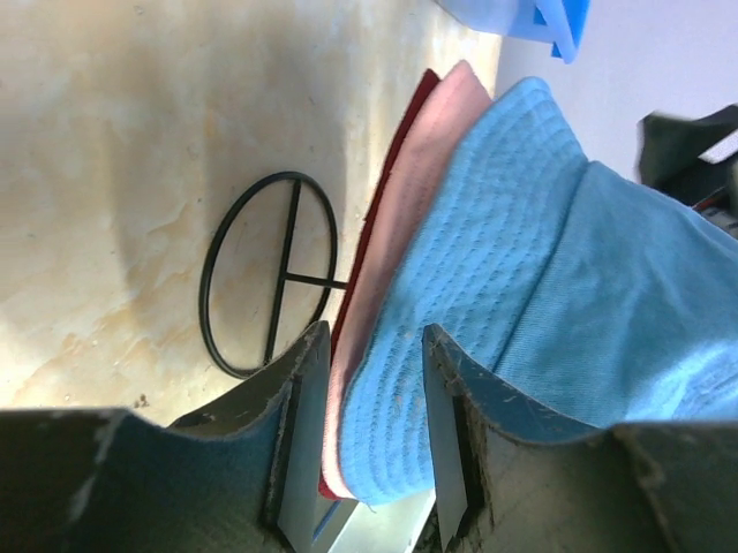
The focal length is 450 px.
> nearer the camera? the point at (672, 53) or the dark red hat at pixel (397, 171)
the dark red hat at pixel (397, 171)
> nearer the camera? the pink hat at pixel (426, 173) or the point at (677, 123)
the pink hat at pixel (426, 173)
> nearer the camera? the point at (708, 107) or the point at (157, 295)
the point at (157, 295)
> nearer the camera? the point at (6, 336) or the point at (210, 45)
the point at (6, 336)
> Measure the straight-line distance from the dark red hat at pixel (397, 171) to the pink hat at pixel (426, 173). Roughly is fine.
12 millimeters
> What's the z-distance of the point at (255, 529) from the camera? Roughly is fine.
68 millimeters
